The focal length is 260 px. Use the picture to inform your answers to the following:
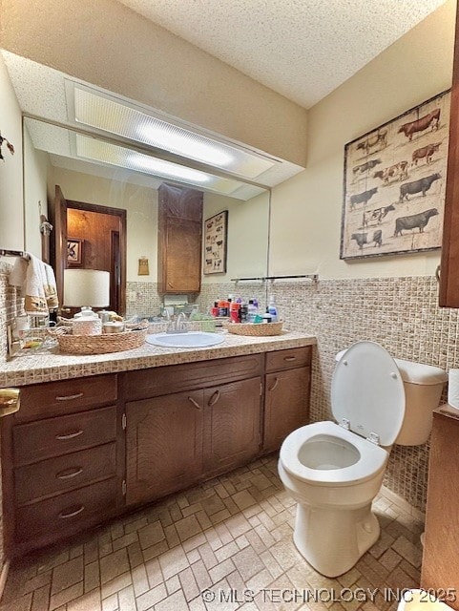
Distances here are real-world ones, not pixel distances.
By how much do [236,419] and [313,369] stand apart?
2.31 feet

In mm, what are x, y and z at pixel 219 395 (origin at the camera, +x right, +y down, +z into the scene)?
(-59, 510, 1453)

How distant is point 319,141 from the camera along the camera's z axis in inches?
71.8

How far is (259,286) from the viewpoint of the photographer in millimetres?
2293

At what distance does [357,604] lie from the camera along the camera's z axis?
0.96m

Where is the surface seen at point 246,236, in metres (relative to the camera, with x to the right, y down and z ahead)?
(0.15, -0.62, 2.29)

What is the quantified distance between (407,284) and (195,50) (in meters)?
1.73

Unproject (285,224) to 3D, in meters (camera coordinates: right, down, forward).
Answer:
(0.46, -0.66, 2.10)

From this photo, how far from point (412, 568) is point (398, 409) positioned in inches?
25.0

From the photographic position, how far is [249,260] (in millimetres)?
2299

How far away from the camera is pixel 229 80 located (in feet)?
5.08

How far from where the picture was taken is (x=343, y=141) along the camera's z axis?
1674 mm

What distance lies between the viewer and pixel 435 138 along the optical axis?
123 cm

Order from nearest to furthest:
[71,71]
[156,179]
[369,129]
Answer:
[71,71], [369,129], [156,179]

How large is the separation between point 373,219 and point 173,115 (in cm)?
126

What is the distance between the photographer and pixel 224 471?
5.00 ft

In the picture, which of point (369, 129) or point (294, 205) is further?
point (294, 205)

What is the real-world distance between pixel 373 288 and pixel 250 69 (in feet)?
4.98

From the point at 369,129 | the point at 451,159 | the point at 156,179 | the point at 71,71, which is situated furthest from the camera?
the point at 156,179

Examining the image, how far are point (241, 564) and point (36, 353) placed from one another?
1304mm

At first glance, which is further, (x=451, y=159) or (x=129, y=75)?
(x=129, y=75)

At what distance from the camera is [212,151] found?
1.73 metres

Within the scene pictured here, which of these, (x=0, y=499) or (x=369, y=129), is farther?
(x=369, y=129)
